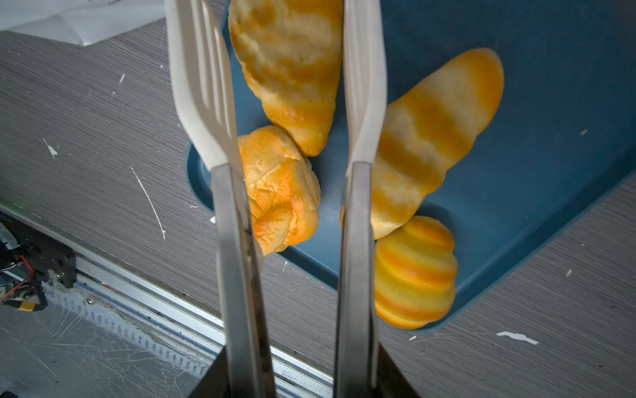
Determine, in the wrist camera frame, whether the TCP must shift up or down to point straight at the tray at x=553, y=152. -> Up.
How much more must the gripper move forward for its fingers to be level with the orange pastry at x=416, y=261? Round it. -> 2 in.
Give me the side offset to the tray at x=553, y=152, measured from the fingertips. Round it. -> 7 in to the right.
